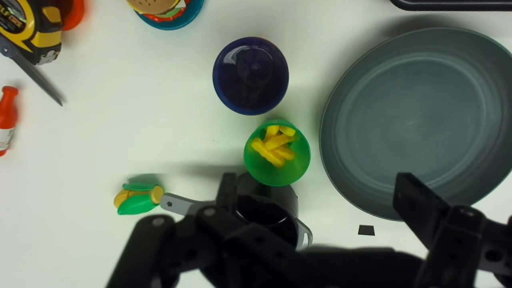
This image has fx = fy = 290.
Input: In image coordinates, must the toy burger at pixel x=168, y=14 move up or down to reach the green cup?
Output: down
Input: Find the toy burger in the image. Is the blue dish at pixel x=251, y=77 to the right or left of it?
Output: right
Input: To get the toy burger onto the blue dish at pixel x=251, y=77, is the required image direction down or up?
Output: down
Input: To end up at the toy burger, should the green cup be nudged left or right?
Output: left
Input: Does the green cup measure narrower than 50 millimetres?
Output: no
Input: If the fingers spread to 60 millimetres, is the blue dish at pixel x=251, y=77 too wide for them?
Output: yes
